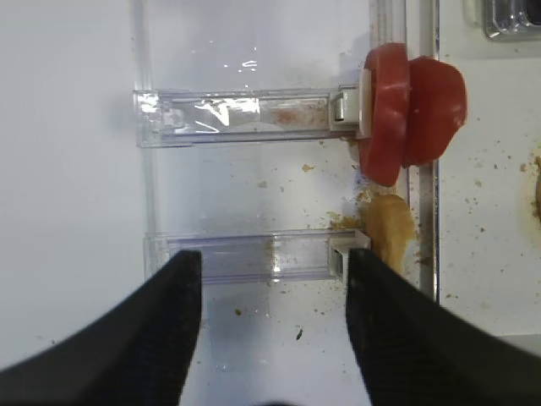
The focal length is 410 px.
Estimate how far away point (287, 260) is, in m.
0.302
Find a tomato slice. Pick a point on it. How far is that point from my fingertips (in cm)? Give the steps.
Where the fingertips would meet: pixel (275, 278), depth ~ 12.1 cm
Tomato slice: pixel (438, 110), depth ~ 22.2 cm
Ahead = object depth - fingertip depth = 22.2 - 12.1 = 10.1 cm
Right of the fingertips ~ 8.8 cm
Down from the fingertips ~ -6.7 cm
Straight-line distance = sqrt(ahead**2 + right**2 + down**2) = sqrt(10.1**2 + 8.8**2 + (-6.7)**2) = 15.0 cm
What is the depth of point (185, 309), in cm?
10.3
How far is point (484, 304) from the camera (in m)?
0.305
